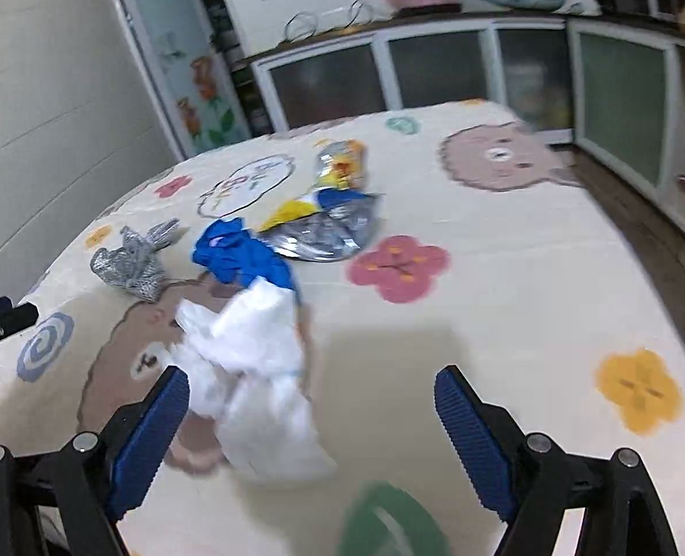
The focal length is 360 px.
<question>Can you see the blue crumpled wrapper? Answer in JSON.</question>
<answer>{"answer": true}</answer>
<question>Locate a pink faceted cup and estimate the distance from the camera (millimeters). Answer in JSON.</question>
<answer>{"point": null, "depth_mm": null}</answer>
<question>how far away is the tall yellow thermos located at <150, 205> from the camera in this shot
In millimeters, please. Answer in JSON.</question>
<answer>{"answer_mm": null}</answer>
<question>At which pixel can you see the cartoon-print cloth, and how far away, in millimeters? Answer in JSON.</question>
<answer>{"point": [514, 290], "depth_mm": 245}</answer>
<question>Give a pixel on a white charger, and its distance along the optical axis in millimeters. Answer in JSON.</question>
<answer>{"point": null, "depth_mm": null}</answer>
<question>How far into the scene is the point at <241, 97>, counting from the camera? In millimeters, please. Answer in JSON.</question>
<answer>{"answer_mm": 2496}</answer>
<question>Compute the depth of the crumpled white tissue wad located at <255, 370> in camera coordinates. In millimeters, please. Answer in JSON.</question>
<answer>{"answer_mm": 188}</answer>
